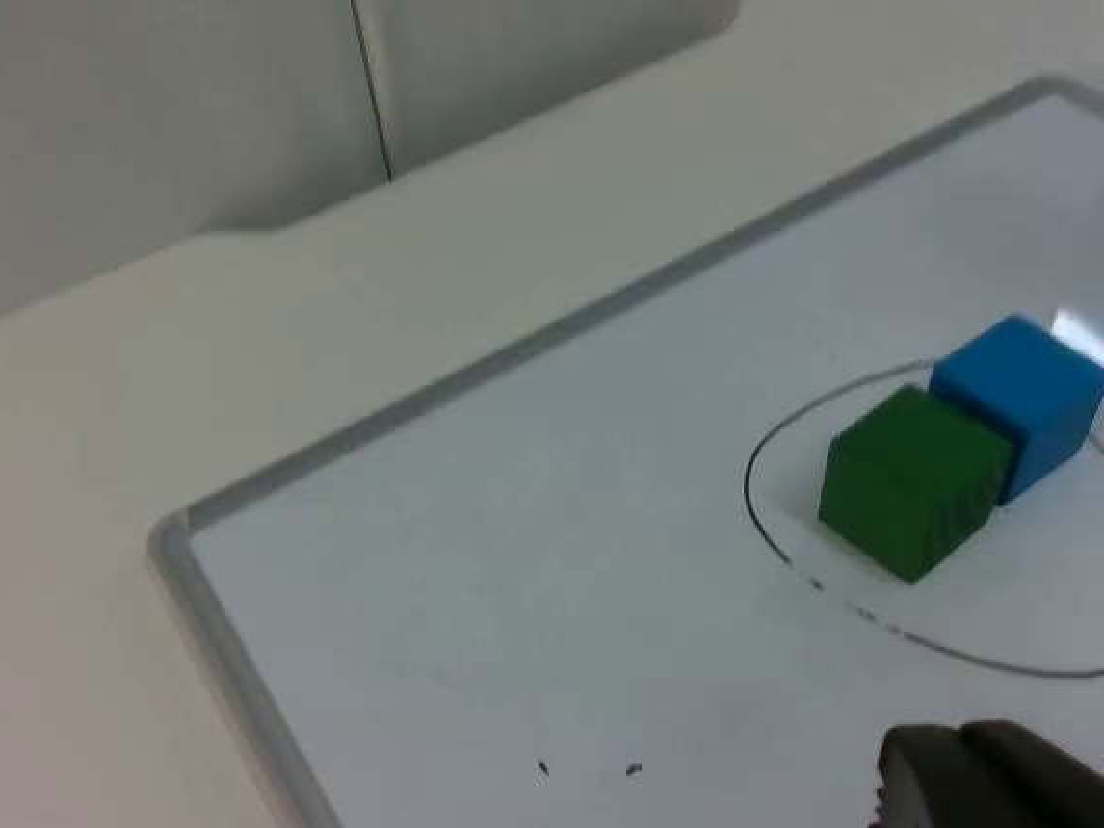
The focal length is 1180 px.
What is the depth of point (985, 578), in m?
0.483
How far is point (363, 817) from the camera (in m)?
0.446
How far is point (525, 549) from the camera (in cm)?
52.1
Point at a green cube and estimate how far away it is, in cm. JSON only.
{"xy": [914, 482], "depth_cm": 45.4}
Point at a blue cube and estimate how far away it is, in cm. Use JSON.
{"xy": [1037, 393], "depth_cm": 47.7}
